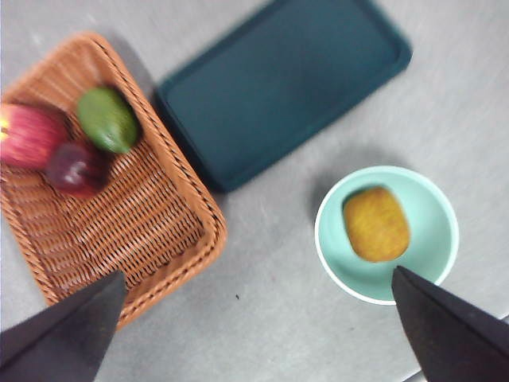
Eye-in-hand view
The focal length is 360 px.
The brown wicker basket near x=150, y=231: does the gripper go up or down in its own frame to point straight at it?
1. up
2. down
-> 2
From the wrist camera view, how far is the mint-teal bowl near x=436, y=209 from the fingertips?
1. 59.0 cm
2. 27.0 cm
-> 2
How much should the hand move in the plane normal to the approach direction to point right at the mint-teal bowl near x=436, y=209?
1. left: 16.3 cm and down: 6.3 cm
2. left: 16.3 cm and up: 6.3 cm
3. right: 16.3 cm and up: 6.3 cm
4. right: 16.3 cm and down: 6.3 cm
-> 4
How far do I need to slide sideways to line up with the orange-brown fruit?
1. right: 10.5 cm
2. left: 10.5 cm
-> 1
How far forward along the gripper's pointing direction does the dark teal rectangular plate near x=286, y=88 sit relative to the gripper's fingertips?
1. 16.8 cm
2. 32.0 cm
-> 2
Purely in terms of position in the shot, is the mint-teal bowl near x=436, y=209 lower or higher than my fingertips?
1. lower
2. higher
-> 2
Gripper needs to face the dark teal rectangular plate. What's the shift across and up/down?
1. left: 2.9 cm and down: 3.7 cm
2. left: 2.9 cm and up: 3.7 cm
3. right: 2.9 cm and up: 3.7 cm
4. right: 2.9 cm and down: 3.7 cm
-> 3
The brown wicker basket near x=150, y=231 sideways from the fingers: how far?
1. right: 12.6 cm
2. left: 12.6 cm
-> 2
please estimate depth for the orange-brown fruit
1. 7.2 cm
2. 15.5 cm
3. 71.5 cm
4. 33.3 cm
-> 4
